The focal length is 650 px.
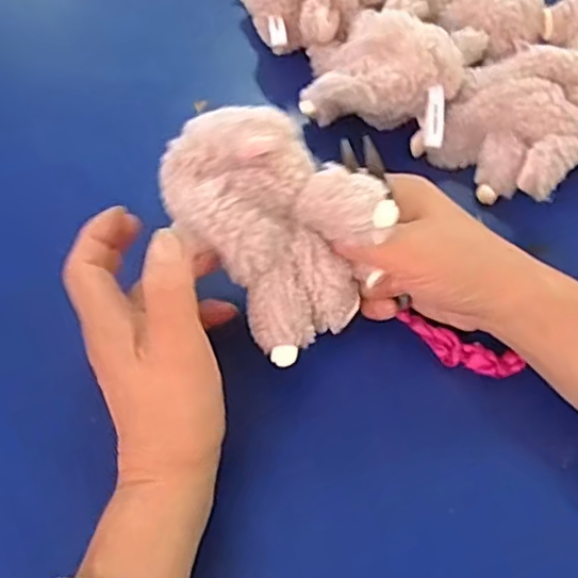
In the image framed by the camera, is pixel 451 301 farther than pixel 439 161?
No

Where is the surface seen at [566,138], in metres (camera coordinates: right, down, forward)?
(0.179, -0.096, 0.401)

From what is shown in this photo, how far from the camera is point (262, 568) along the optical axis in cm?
35.5

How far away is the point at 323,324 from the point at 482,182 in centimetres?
16.7

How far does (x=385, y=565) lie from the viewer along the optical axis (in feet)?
1.20

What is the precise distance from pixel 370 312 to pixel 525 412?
0.350 ft

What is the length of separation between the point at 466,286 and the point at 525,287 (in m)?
0.03

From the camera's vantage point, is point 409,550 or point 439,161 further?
point 439,161

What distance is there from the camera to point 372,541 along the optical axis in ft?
1.22

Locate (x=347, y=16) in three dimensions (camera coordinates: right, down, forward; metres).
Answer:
(0.047, -0.207, 0.495)

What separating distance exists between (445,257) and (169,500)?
17.9cm

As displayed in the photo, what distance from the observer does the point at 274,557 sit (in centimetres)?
35.9

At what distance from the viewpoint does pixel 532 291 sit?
33.3 centimetres

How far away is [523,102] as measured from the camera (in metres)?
0.41

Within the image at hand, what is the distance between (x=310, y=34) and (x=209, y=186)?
0.702 ft

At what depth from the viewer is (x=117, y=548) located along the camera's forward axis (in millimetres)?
291

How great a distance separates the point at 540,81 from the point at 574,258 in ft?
0.40

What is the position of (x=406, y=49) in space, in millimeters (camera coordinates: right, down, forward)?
(77, -153, 412)

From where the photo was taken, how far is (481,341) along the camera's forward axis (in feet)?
1.22

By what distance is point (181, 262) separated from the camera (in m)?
0.31
